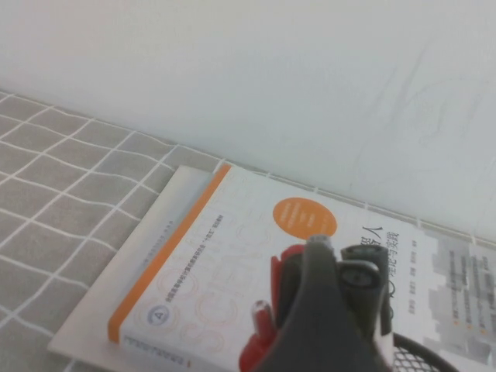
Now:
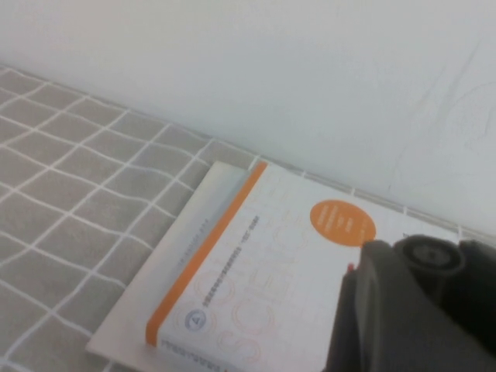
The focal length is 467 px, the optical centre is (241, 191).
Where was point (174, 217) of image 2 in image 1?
[139, 219]
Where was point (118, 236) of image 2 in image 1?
[80, 240]
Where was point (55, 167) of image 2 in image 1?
[17, 175]
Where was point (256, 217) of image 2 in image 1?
[220, 216]
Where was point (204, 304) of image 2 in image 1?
[168, 299]
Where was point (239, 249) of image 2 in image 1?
[203, 246]
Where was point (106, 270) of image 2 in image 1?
[68, 272]
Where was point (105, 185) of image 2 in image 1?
[68, 192]
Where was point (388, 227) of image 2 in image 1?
[349, 221]
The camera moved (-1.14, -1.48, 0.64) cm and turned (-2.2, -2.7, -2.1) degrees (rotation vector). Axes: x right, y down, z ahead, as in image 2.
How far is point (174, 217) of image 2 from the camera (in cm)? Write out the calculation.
Match in image 1: (139, 219)
Lens distortion: small
With the camera's turn undone = (139, 219) rotated by (2.2, 2.7, 2.1) degrees = (161, 198)
Disparity in y = 198 - 217 = -19 px
Pixels from centre = 198 - 191 = 7 px
Depth = (focal length * move down - pixels from centre * move ahead) / disparity = (467 * (-1.48) - 7 * 0.64) / (-19) = (-691.16 - 4.48) / (-19) = -695.64 / (-19) = 36.6 cm
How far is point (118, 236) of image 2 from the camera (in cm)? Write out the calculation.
Match in image 1: (80, 240)
Lens distortion: small
With the camera's turn undone = (80, 240) rotated by (2.2, 2.7, 2.1) degrees = (103, 216)
Disparity in y = 216 - 236 = -20 px
Pixels from centre = 216 - 191 = 25 px
Depth = (focal length * move down - pixels from centre * move ahead) / disparity = (467 * (-1.48) - 25 * 0.64) / (-20) = (-691.16 - 16) / (-20) = -707.16 / (-20) = 35.4 cm
